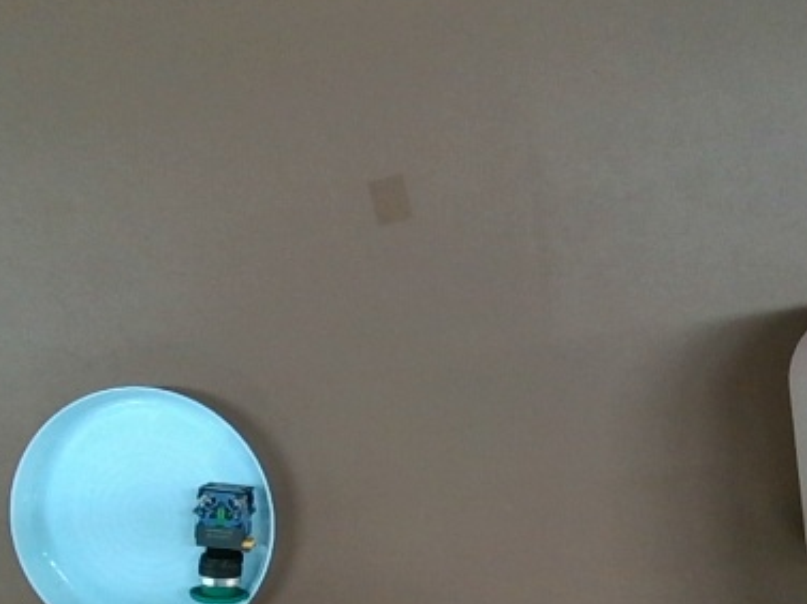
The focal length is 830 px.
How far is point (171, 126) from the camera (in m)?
0.549
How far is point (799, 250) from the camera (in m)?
0.532
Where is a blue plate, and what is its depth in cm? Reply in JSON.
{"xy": [112, 470], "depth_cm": 57.5}
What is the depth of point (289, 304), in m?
0.558
